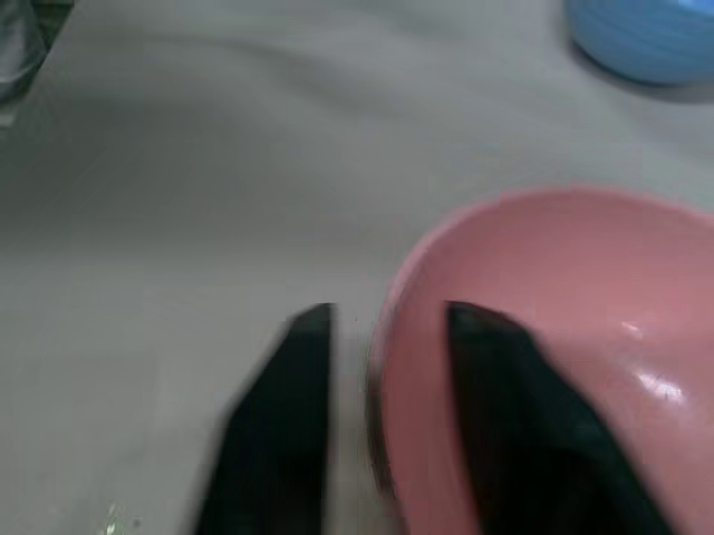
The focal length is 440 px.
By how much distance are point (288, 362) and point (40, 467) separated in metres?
0.10

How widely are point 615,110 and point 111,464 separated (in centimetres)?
29.9

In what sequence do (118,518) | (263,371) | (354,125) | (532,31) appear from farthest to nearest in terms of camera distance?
(532,31) → (354,125) → (118,518) → (263,371)

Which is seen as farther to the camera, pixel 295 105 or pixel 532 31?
pixel 532 31

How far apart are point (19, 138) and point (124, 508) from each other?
6.30 inches

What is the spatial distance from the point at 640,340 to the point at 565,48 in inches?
8.89

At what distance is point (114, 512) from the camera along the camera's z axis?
11.9cm

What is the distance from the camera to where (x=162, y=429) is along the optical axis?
13.1 centimetres

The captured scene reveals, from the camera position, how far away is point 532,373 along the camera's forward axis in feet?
0.22

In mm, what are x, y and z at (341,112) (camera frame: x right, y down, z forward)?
(-5, -78, 220)

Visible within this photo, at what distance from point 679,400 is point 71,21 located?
0.32m

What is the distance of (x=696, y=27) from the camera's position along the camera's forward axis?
0.21 m

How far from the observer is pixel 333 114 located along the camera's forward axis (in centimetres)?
21.8

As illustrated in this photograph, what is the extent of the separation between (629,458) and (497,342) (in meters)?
0.02

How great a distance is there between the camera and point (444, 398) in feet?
0.30

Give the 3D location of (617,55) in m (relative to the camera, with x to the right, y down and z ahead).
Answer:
(0.147, -0.117, 0.240)

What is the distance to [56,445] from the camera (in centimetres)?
12.5

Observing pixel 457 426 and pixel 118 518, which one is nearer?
pixel 457 426

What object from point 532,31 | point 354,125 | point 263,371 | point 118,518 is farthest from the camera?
point 532,31

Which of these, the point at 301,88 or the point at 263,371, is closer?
the point at 263,371

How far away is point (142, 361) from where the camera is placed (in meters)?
0.14

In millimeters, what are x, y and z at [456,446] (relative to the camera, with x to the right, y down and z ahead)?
(20, 33, 81)

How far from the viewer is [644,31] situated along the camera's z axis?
0.738 feet
